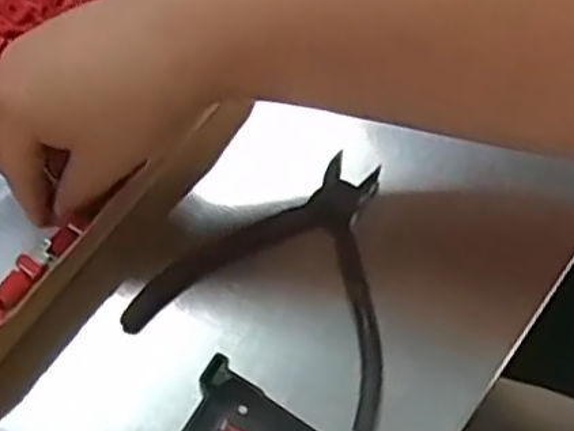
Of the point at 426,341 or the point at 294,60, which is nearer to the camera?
the point at 294,60

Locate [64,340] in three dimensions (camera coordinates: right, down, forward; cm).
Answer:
(-10.4, 5.9, 37.6)

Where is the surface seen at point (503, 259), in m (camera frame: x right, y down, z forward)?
(0.120, 0.024, 0.456)

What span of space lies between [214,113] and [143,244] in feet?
0.233

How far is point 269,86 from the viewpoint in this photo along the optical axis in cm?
37.3

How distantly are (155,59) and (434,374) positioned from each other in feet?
0.812

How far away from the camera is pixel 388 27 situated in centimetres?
36.7

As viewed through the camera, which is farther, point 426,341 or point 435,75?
point 426,341

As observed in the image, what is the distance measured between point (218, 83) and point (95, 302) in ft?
0.385

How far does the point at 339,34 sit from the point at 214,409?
17.2 cm

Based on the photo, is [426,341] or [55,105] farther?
[426,341]

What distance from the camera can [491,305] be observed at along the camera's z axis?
0.465 m

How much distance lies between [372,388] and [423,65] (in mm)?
148

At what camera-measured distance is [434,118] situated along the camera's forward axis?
0.383 metres

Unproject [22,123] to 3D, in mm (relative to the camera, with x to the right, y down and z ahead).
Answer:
(-116, -41, 352)

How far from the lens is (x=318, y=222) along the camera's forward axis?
1.388ft

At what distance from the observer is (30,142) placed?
357mm

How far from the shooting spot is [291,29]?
0.360 meters

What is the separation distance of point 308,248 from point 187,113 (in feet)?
0.319

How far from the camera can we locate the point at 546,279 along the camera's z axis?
454mm

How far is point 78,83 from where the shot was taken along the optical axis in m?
0.353
